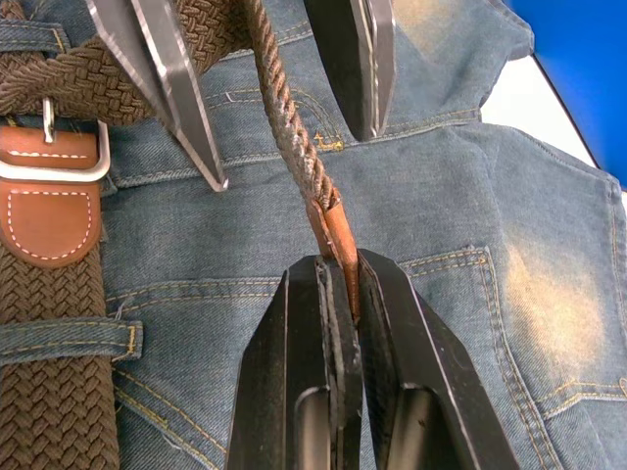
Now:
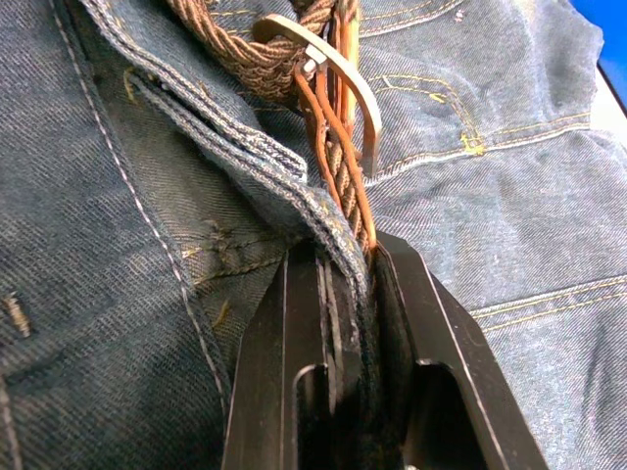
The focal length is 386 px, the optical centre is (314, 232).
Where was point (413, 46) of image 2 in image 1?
[286, 60]
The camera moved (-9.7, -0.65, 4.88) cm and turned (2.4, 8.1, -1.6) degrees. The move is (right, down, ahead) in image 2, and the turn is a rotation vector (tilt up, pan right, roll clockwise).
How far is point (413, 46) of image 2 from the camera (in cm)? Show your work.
Same point in image 1: (286, 60)
Lens distortion: small
With the camera's turn undone = (286, 60) rotated by (-2.4, -8.1, 1.6) degrees = (236, 74)
Shift in x = 236 - 413 = -177 px
Pixels from centre = 236 - 314 = -78 px
Depth = (focal length · move right - pixels from centre · move ahead) / shift = (386 · (-9.7) - (-78) · 4.88) / (-177) = (-3744.2 - (-380.64)) / (-177) = -3363.56 / (-177) = 19.0 cm
